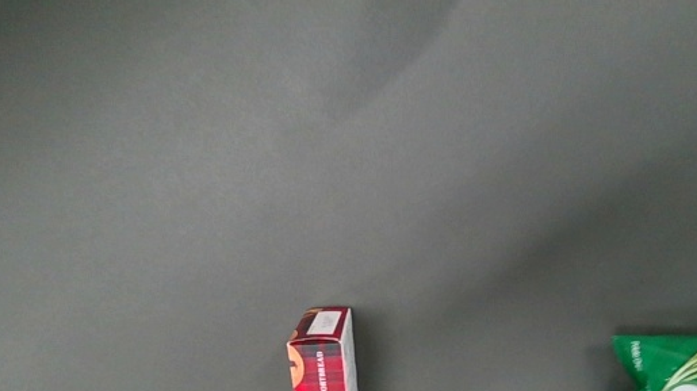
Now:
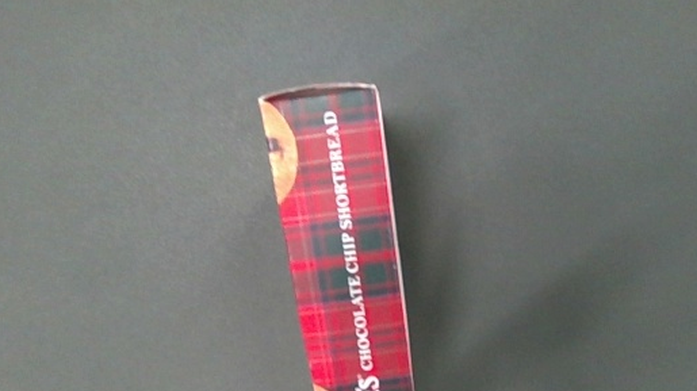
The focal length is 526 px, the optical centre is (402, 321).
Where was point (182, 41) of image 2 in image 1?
[245, 260]
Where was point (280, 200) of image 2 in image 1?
[294, 386]
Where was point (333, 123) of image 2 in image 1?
[321, 356]
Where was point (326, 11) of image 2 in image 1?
[326, 251]
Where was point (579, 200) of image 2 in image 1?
[464, 357]
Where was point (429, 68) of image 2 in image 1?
[382, 283]
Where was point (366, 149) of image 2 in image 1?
[335, 368]
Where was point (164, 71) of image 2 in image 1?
[234, 274]
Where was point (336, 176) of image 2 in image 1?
[321, 378]
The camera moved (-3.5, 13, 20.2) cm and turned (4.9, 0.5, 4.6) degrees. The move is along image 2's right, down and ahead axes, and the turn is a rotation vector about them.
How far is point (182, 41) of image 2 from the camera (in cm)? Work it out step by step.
Match in image 1: (245, 260)
Lens distortion: small
Corrected for the turn = (245, 260) rotated by (-4.9, -0.5, -4.6) degrees = (238, 318)
Parallax in y = 318 - 41 = 277 px
Pixels from centre = 318 - 321 = -3 px
Depth = (focal length * move down - pixels from centre * move ahead) / parallax = (526 * 13 - (-3) * 20.2) / 277 = (6838 - (-60.6)) / 277 = 6898.6 / 277 = 24.9 cm
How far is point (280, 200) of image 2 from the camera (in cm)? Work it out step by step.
Match in image 1: (294, 386)
Lens distortion: small
Corrected for the turn = (294, 386) rotated by (-4.9, -0.5, -4.6) degrees = (295, 441)
Parallax in y = 441 - 200 = 241 px
Pixels from centre = 441 - 321 = 120 px
Depth = (focal length * move down - pixels from centre * move ahead) / parallax = (526 * 13 - 120 * 20.2) / 241 = (6838 - 2424) / 241 = 4414 / 241 = 18.3 cm
